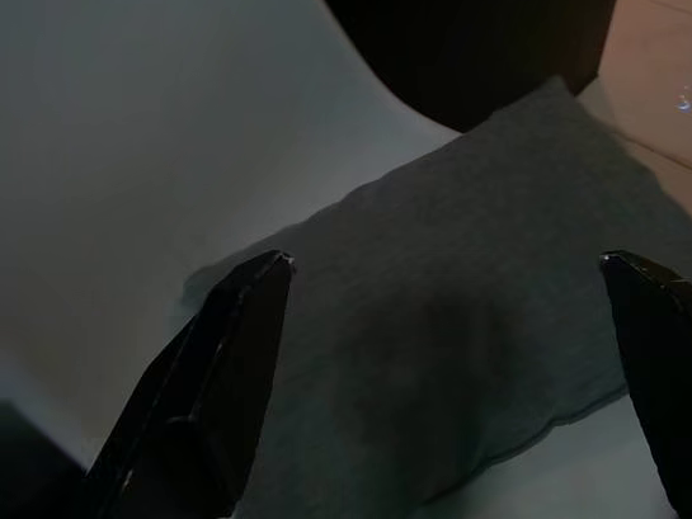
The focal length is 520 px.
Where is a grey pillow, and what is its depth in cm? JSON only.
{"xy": [450, 334], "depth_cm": 35.8}
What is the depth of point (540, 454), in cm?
37.3
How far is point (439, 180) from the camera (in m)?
0.435
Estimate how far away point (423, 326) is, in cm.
36.1
